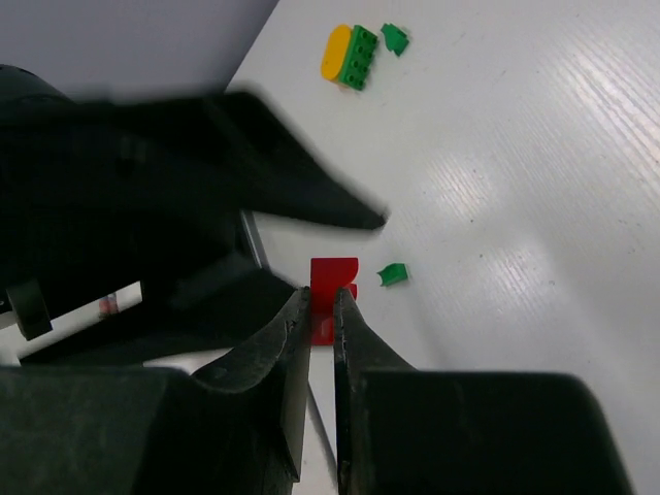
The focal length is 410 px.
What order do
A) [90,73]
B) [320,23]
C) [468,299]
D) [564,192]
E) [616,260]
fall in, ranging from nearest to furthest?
1. [616,260]
2. [564,192]
3. [468,299]
4. [320,23]
5. [90,73]

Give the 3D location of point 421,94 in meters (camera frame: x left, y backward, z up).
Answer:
(-0.086, -0.419, 0.157)

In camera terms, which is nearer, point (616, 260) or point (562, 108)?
point (616, 260)

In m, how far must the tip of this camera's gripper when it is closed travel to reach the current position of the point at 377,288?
0.303

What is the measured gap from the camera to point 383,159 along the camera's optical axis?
1.481 feet

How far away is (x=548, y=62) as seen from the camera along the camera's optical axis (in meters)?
0.331

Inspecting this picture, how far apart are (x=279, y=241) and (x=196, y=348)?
1.365 ft

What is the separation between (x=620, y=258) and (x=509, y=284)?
83mm

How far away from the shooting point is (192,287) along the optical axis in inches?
7.20

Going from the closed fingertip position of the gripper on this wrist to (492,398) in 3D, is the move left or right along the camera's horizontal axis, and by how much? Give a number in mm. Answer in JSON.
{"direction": "right", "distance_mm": 18}

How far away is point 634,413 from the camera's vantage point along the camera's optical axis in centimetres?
27.9

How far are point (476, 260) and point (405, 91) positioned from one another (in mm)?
198

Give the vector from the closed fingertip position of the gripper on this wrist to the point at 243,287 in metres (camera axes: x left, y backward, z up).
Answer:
(0.039, -0.040, -0.001)

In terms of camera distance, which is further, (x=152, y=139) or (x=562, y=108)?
(x=562, y=108)

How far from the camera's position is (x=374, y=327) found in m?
0.447

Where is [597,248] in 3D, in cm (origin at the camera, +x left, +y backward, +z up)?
(-19.4, -30.1, -0.2)

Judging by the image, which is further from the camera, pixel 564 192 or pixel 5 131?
pixel 564 192

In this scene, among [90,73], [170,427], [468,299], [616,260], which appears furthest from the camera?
[90,73]

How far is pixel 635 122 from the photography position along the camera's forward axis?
0.288 meters

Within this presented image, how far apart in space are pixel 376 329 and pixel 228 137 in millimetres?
338

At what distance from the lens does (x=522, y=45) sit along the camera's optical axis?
1.140 feet

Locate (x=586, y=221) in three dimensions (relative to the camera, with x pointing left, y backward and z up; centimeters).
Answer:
(-19.0, -30.7, 1.9)

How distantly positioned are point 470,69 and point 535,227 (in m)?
0.163

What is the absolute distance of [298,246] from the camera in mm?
547

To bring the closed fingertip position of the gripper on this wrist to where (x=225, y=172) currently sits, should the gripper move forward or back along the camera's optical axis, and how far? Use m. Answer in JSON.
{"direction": "back", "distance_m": 0.022}

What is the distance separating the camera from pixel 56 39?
23.26 inches

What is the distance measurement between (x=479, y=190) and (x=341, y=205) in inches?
10.73
